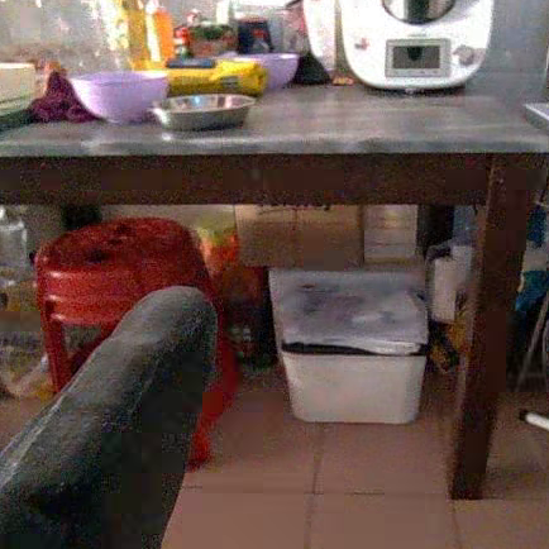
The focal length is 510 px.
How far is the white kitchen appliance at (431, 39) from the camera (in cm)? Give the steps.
Physical size ~ 27.4 cm
Edges: (343, 39), (488, 39)
Size in the image = 488 - 343 = 145 px
Depth = focal length * physical size / size in the image = 510 * 27.4 / 145 = 96.4 cm
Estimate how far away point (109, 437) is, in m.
0.06
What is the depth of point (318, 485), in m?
1.04
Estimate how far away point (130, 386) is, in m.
0.07
